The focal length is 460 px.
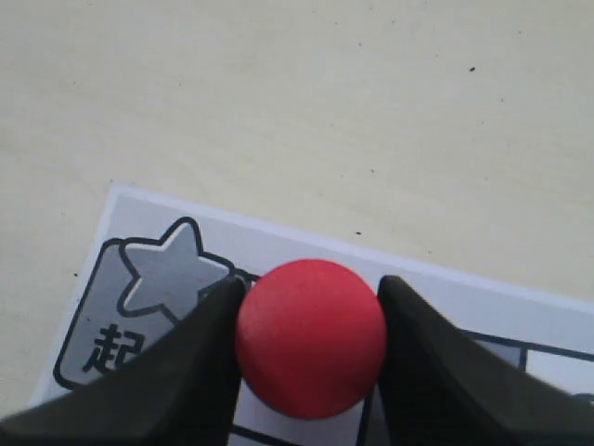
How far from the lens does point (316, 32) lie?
19.6 cm

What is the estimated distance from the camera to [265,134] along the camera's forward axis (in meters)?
0.18

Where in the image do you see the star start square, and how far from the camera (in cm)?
(162, 268), 16.1 cm

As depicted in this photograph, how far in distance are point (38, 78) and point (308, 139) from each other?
0.12 meters

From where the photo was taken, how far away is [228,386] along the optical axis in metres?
0.10

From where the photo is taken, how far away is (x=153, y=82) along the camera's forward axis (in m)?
0.19

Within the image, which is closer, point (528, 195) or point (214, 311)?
point (214, 311)

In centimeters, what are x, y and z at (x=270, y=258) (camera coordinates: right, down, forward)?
(-0.9, 1.9, 16.2)

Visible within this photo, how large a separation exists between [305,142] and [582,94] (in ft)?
0.36

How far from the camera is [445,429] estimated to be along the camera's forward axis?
68mm

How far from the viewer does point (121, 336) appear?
6.05 inches

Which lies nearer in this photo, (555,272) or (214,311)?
(214,311)

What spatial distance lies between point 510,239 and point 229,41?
136mm

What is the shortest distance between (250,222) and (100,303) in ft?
0.19

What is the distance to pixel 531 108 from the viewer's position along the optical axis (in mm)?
181

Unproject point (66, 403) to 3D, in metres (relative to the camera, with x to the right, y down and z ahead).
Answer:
(-0.030, 0.026, 0.061)

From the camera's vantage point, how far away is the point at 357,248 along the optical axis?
162 millimetres
